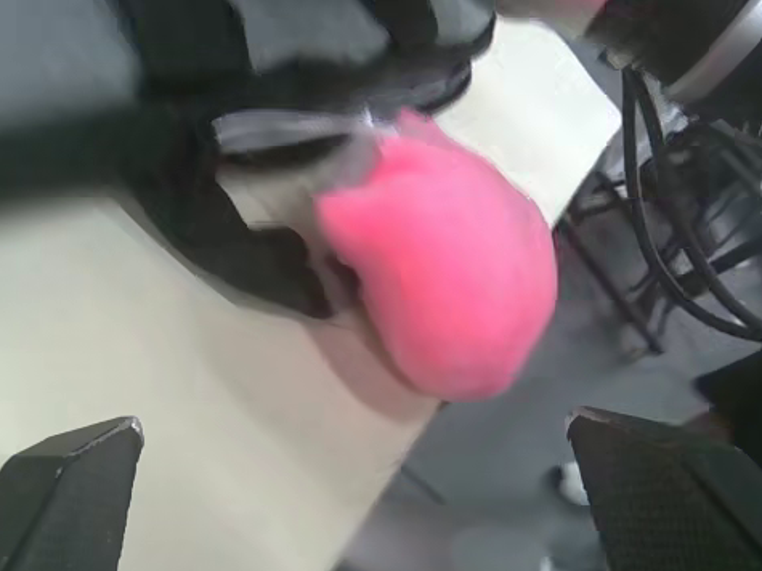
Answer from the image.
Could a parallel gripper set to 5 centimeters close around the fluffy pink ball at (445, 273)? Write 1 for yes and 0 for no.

0

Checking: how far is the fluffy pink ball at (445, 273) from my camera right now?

Approximately 18.7 centimeters.

